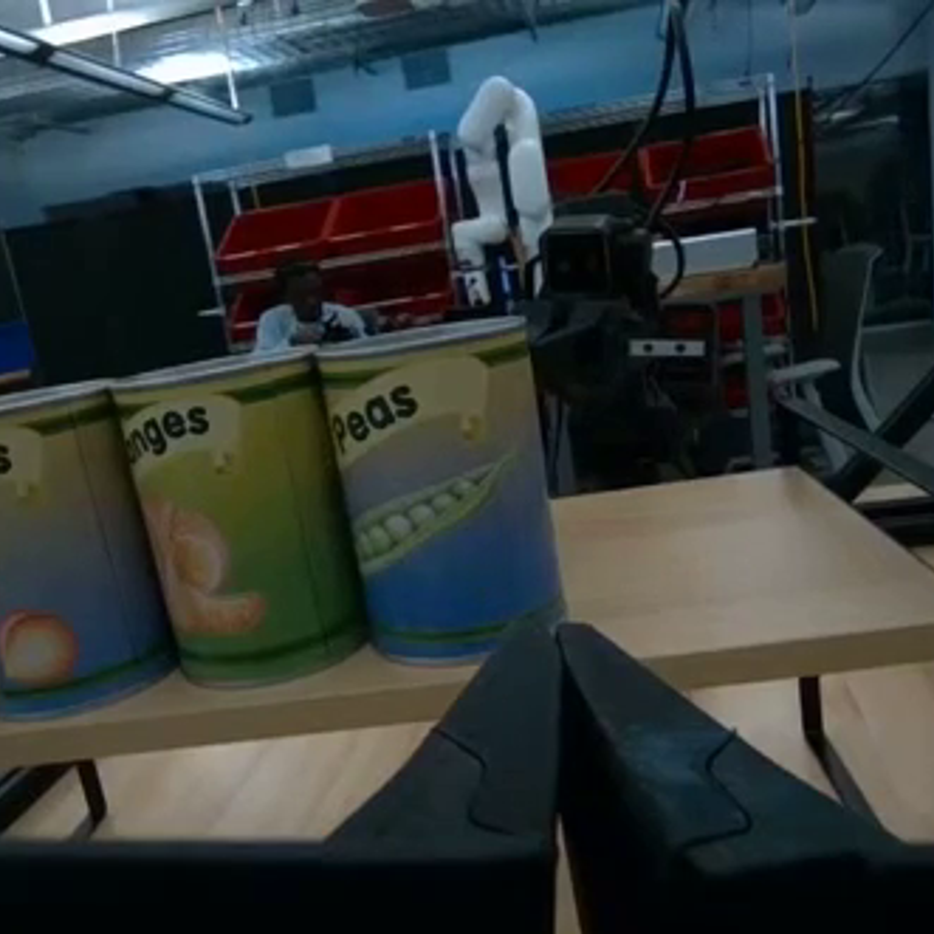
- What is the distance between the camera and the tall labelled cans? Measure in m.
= 0.273
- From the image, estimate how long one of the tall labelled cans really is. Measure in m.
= 0.099
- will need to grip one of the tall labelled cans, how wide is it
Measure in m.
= 0.059
